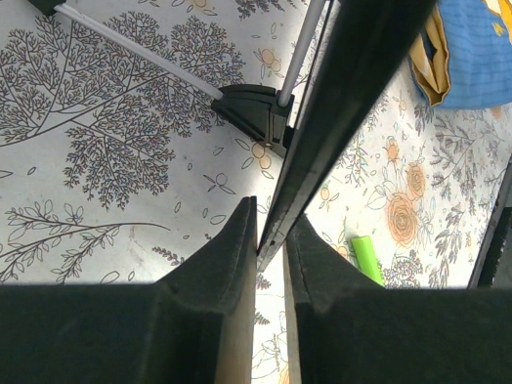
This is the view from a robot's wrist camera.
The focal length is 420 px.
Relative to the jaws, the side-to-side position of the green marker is 5.8 cm right.
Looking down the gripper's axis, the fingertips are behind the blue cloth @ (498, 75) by 30.8 cm.
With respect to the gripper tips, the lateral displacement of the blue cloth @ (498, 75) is 26.4 cm right.
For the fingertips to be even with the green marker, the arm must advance 5.0 cm.
